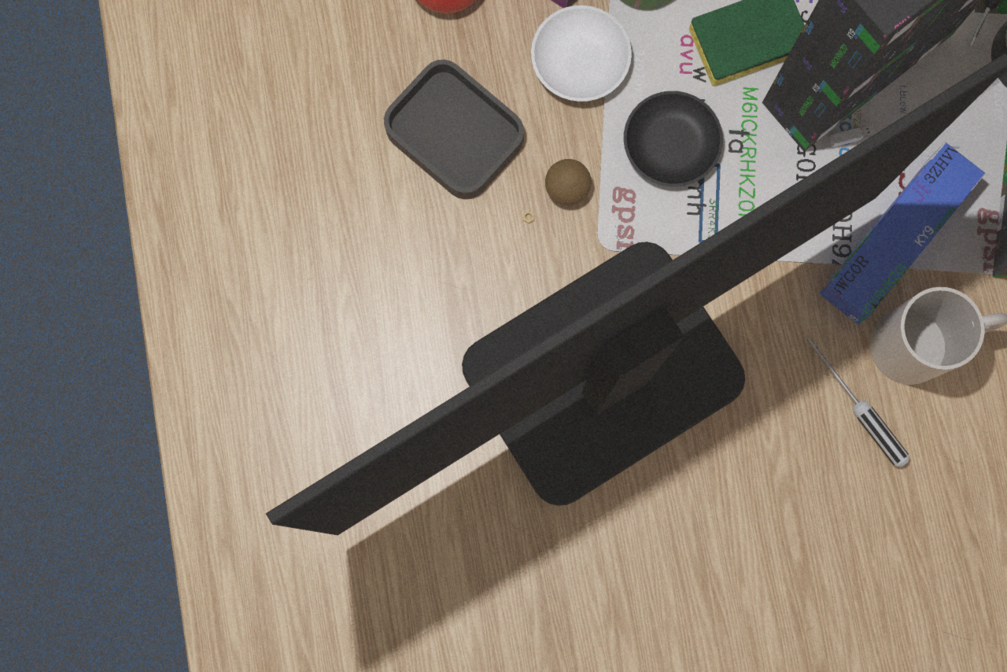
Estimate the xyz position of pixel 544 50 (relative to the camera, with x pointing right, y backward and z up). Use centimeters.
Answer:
(3.8, -132.8, 26.8)

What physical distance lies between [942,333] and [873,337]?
65 mm

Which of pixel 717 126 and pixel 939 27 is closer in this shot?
pixel 939 27

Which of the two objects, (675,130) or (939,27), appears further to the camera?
(675,130)

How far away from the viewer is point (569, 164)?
4.209ft

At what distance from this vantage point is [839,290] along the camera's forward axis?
1.261 metres

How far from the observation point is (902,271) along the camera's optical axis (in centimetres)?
126.3

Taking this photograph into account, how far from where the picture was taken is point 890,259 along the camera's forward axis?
1.265 meters

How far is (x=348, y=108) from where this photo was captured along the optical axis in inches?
52.48

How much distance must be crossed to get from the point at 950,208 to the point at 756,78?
0.714 feet

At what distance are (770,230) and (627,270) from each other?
1.081ft

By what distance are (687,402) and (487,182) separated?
10.74 inches

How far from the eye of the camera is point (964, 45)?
133.9 centimetres

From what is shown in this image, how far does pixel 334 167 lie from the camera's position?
1.324 meters

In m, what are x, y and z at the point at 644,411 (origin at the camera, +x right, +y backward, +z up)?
(0.127, -1.274, -0.068)

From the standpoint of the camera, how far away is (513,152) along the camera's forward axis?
130.5 cm
